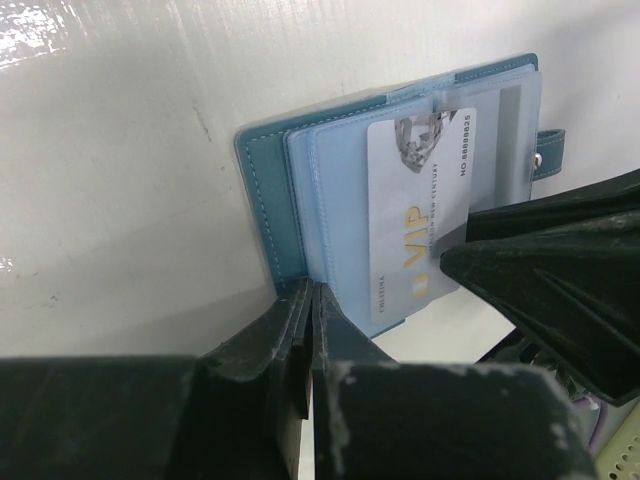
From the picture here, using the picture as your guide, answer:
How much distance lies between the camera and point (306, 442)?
62mm

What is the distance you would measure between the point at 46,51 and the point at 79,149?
0.02 metres

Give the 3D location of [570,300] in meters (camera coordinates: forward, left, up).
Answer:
(0.140, -0.089, -0.020)

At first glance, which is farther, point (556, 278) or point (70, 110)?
point (556, 278)

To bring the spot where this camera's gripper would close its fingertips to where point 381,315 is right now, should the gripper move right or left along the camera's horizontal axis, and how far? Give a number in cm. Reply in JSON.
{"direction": "right", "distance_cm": 3.0}

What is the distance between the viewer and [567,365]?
0.483ft

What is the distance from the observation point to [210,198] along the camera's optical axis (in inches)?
4.89

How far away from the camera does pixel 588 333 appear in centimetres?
14.2

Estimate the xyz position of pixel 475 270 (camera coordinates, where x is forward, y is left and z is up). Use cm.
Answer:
(16.0, -6.2, -1.1)

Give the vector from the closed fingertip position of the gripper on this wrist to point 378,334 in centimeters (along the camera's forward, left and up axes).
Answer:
(3.7, -3.0, -2.7)

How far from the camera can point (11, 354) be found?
0.350 feet

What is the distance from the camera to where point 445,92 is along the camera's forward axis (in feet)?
0.50

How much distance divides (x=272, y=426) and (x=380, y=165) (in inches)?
4.10

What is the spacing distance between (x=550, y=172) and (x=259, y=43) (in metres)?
0.17

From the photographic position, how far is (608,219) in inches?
5.36

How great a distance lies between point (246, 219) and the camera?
133 mm

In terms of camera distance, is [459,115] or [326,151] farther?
[459,115]

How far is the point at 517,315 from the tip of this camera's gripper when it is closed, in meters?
0.08

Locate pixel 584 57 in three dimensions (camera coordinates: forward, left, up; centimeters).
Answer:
(21.5, -14.4, 10.3)

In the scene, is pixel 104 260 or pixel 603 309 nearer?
pixel 104 260

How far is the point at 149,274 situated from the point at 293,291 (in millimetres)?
45

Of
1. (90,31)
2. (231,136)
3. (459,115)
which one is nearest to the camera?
(90,31)

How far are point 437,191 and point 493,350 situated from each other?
6.14 inches

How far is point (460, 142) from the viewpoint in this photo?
0.16m

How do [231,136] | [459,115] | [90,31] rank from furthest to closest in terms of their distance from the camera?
[459,115] → [231,136] → [90,31]

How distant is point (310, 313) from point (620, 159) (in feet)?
0.92

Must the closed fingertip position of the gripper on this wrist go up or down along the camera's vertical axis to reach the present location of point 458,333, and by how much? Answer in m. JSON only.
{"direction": "down", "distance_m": 0.037}
